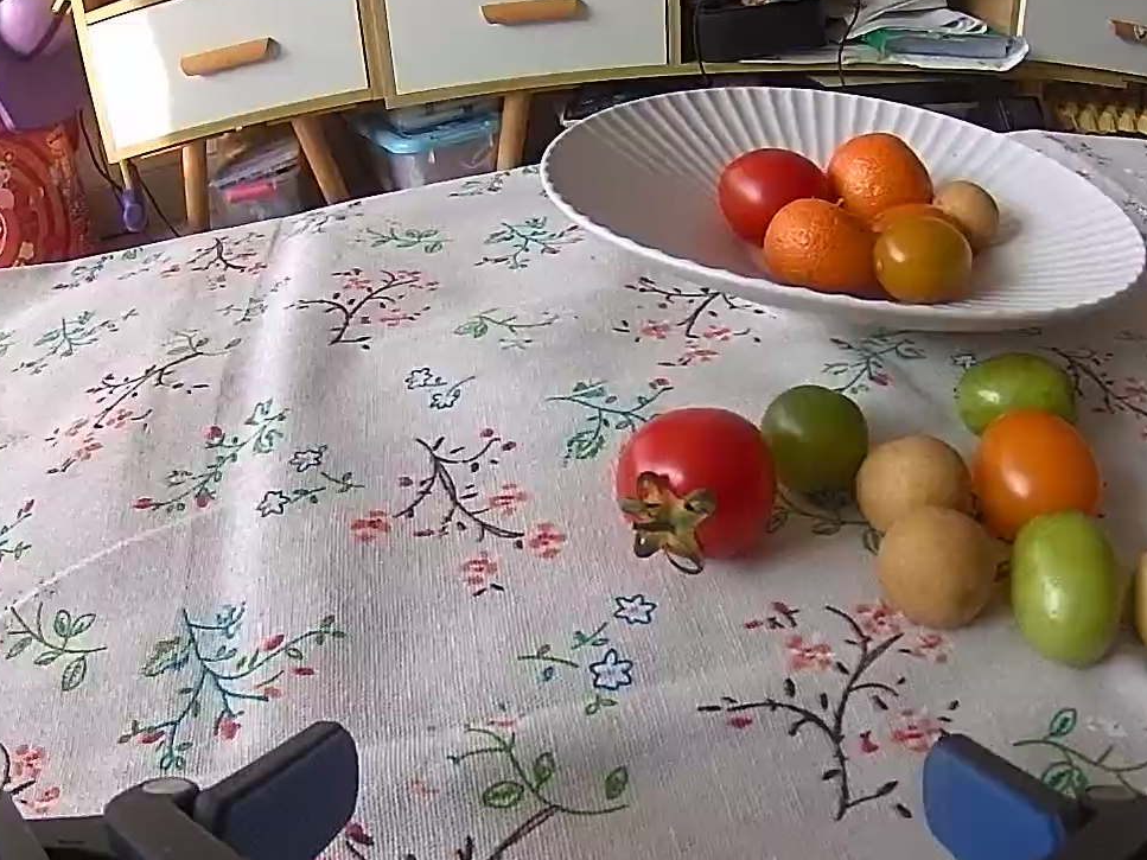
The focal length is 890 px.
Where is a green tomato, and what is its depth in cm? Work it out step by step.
Pixel: (816, 431)
Opposite edges: (799, 385), (833, 489)
Apparent size = √((833 - 799)² + (489 - 385)²) = 109 px
Real size ≈ 2.7 cm
Distance = focal length · real size / apparent size = 890 · 2.7 / 109 = 22.0 cm
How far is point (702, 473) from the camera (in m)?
0.190
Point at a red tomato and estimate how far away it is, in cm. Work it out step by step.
Pixel: (690, 473)
Opposite edges: (623, 511), (773, 461)
Apparent size = √((773 - 623)² + (511 - 461)²) = 158 px
Real size ≈ 3.7 cm
Distance = focal length · real size / apparent size = 890 · 3.7 / 158 = 20.8 cm
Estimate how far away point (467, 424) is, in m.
0.244
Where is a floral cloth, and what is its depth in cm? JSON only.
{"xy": [190, 499], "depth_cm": 22.6}
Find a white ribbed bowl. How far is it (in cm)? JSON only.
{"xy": [638, 167], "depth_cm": 31.0}
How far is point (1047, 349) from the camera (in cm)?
26.4
